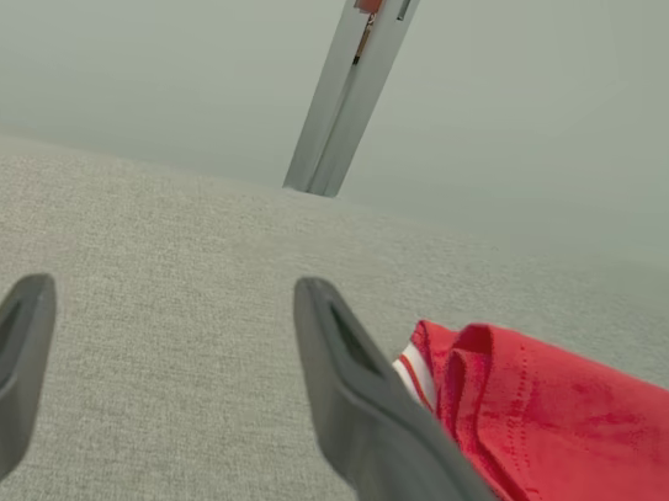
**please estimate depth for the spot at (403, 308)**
35.7 cm

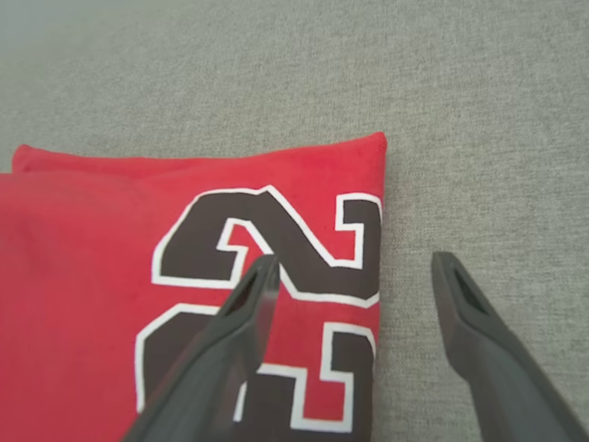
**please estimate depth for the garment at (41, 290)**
16.7 cm

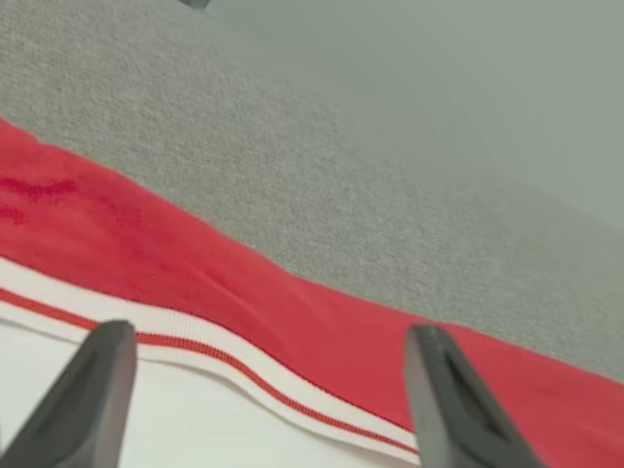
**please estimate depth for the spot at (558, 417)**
30.6 cm

